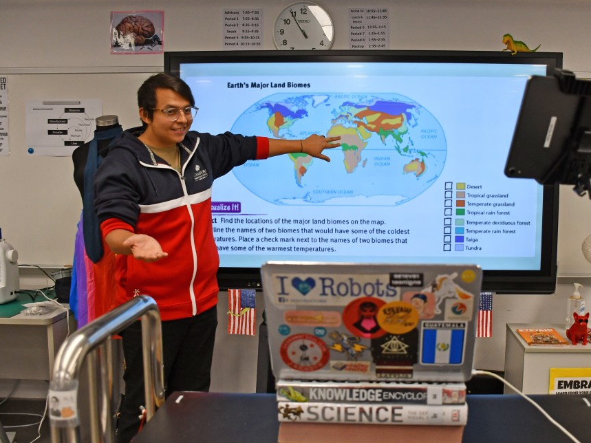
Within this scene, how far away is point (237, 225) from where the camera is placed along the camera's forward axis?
8.25ft

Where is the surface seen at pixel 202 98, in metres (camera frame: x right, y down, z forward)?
(-0.47, -0.63, 2.47)

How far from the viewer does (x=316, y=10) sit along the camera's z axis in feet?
8.48

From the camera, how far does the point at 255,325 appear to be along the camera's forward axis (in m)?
2.66

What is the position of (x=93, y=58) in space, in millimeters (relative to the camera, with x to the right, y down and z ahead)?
(-1144, -930, 2761)

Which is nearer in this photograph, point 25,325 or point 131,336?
point 131,336

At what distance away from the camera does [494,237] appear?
2388 millimetres

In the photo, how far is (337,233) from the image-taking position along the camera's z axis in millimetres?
2455

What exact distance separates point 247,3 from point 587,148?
87.1 inches

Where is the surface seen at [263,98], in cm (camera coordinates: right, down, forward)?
(-16, -63, 245)

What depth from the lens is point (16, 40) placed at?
2.81 meters

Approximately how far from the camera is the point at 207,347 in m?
2.14

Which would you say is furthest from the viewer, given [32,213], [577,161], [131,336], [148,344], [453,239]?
[32,213]

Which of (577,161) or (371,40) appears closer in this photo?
(577,161)

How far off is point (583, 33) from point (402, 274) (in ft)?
8.10

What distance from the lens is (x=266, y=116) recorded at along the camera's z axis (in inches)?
96.9

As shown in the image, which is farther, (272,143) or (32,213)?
(32,213)

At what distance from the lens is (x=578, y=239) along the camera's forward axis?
8.60 feet

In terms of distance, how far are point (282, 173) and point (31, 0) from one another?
69.7 inches

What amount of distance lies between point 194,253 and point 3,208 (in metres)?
1.67

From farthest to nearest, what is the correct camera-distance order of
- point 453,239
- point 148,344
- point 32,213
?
point 32,213 → point 453,239 → point 148,344

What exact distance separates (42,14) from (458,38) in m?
2.35

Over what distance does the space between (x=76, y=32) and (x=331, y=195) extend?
1732 mm
